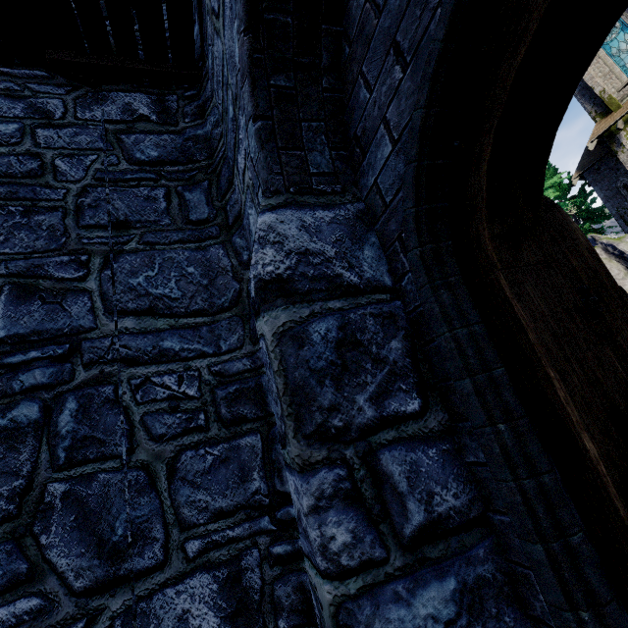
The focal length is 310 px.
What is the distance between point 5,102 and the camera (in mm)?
3361

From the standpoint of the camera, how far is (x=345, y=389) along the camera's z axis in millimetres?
1421

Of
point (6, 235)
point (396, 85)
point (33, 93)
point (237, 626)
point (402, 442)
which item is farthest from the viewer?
point (33, 93)

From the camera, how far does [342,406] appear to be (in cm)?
139

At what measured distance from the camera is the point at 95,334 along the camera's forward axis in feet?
8.89

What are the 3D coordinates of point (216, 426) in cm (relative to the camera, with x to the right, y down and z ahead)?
(-83, 96, 268)

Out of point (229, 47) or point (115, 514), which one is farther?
point (229, 47)

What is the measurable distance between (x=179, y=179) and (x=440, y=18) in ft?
10.6

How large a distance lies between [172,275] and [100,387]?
117 cm

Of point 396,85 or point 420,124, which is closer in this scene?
point 420,124

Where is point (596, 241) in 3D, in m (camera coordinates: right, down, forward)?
(17.97, -4.59, 20.00)

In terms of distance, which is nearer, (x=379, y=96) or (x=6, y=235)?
(x=379, y=96)

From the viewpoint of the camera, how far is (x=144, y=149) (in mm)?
3600

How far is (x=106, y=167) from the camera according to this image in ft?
11.1

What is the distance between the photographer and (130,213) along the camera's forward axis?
3238mm

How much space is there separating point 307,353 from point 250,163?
1.34m

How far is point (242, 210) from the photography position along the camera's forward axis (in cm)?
299

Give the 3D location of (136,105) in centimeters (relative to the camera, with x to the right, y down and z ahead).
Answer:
(-216, -254, 382)

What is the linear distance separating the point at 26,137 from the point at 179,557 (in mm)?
4238

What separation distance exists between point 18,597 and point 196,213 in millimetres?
3298

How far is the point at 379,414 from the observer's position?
142 centimetres

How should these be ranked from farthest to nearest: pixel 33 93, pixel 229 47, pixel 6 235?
pixel 33 93 > pixel 6 235 > pixel 229 47

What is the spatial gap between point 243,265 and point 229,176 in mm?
1045
